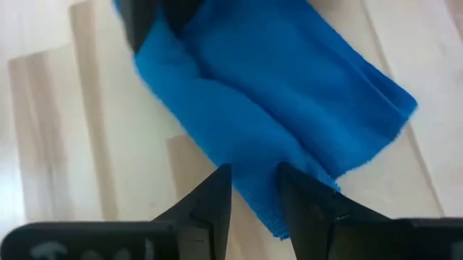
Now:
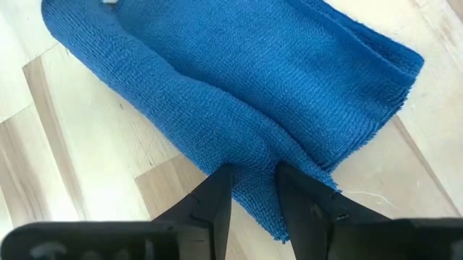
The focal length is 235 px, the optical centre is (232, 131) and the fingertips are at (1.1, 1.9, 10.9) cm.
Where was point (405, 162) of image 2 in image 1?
[410, 172]
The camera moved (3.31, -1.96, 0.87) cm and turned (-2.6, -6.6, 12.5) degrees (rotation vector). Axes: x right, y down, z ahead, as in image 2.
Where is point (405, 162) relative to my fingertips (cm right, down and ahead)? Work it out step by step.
Same point in image 1: (410, 172)
Lens distortion: small
With the camera's turn undone = (410, 172) rotated by (2.6, 6.6, -12.5) degrees = (460, 118)
Parallax in x = 460 − 405 = 55 px
Pixels from centre = 460 − 232 = 228 px
Depth = (focal length × move right − pixels from centre × move ahead) / parallax = (235 × 3.31 − 228 × 0.87) / 55 = (777.85 − 198.36) / 55 = 579.49 / 55 = 10.5 cm
Right of the camera = (x − centre x) × depth / focal length = (405 − 232) × 10.5 / 235 = 7.7 cm
Down from the camera = (y − centre y) × depth / focal length = (162 − 131) × 10.5 / 235 = 1.4 cm
From the fingertips = (right, down, depth) − fingertips = (7.7, 1.4, 10.5) − (1.1, 1.9, 10.9) = (6.6, -0.5, -0.4) cm
Between the fingers? no
